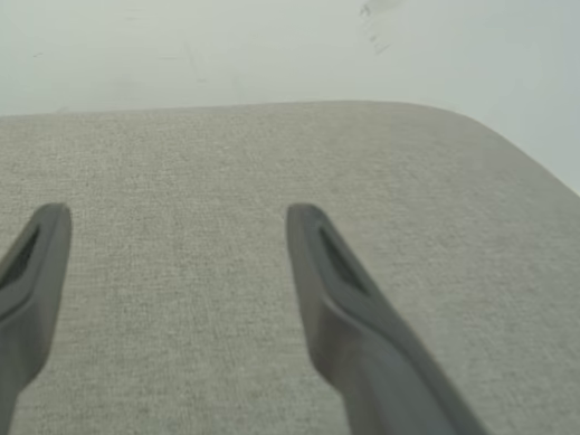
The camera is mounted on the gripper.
Q: I'd like the distance from the camera to the surface at (262, 125).
A: 39.1cm
Q: What's the length of the vector from the surface at (257, 372) to the surface at (350, 21)?
A: 48.0cm
Q: How far from the camera would you say the surface at (567, 273) is?
A: 30.2cm
